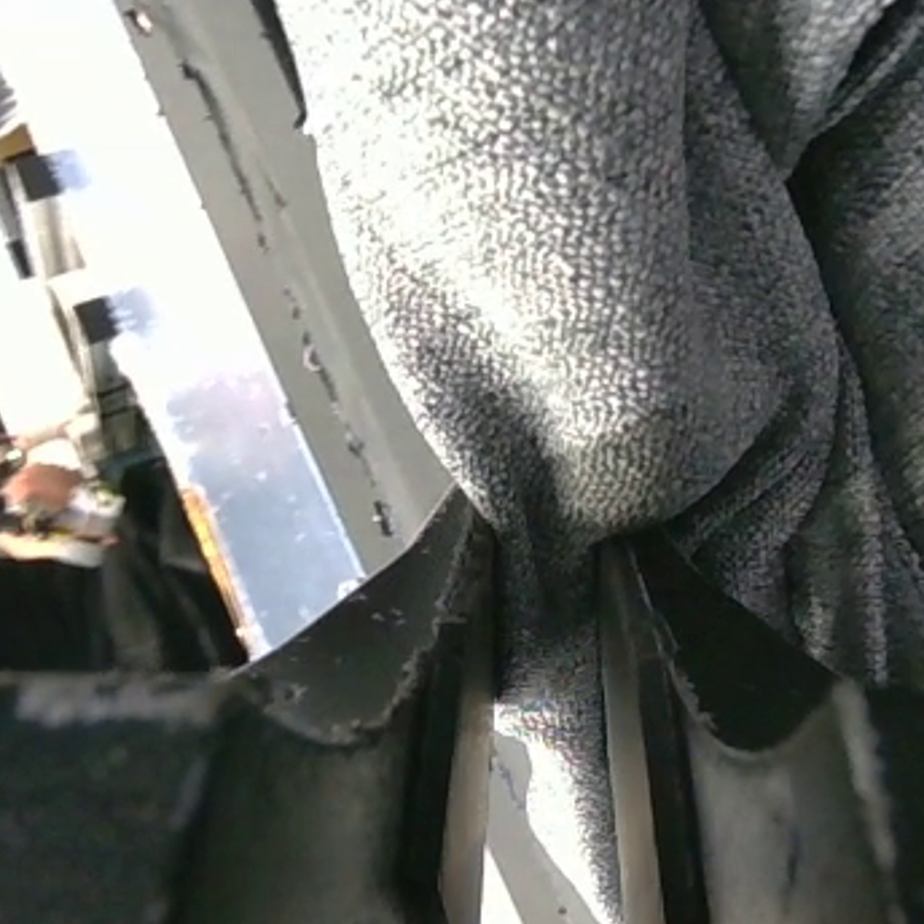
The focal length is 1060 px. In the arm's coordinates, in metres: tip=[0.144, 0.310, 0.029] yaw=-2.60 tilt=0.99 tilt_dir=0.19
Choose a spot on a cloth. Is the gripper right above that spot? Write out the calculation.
Cloth: pixel (860, 114)
Spot straight below the gripper: (666, 444)
Gap right in the image ≈ 0.030 m
Gap up in the image ≈ 0.061 m
Image right, in the arm's axes = (cos(yaw), sin(yaw)) = (cos(-2.60), sin(-2.60)) = (-0.857, -0.516)
Image up, in the arm's axes = (-sin(yaw), cos(yaw)) = (0.516, -0.857)
Move = gap right × image right + gap up × image up = 0.030 × (-0.857, -0.516) + 0.061 × (0.516, -0.857) = (0.006, -0.068) m
Target = tip + move = (0.144, 0.310) + (0.006, -0.068) = (0.150, 0.242) m
Distance to move = √(0.006² + (-0.068)²) = 0.068 m
Lined up (within 0.02 m)? 0.068 ≥ 0.02, so no
